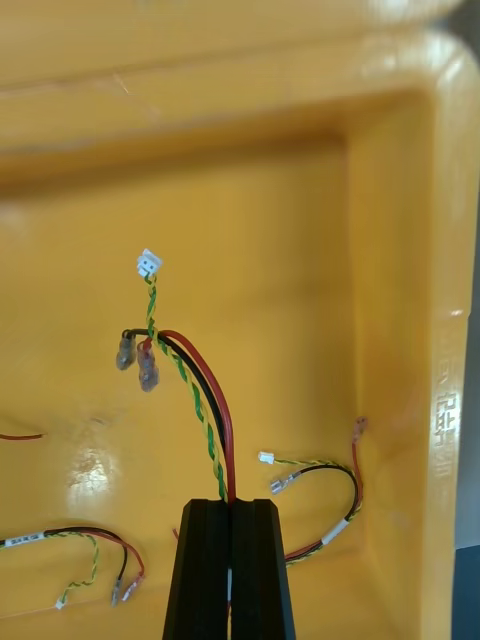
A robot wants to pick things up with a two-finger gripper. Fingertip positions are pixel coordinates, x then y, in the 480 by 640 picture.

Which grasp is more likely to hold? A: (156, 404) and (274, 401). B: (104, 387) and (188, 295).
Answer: A

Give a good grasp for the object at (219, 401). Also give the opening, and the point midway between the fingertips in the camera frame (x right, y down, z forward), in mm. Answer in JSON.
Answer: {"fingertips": [[164, 403], [263, 391]], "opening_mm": 42, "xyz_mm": [-7, 33, 167]}

